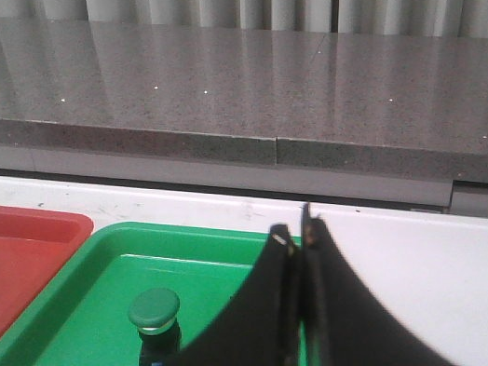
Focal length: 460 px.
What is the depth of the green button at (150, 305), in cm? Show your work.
True span: about 3.5 cm
Edges: (140, 294), (170, 325)
Span in pixels = sqrt((170 - 140)^2 + (325 - 294)^2) = 43 px
Distance = focal length * true span / span in pixels = 460 * 3.5 / 43 = 37.4 cm
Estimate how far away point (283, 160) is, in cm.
59.6
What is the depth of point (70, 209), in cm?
60.6
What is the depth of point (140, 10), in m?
1.208
